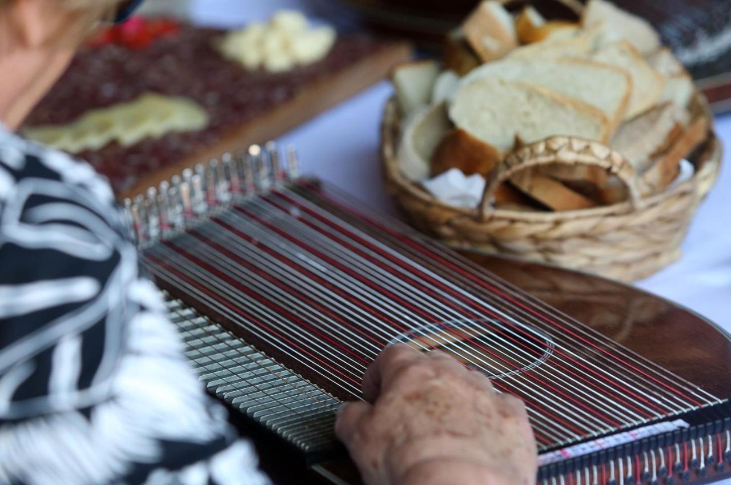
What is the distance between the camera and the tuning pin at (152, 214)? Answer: About 0.894 m
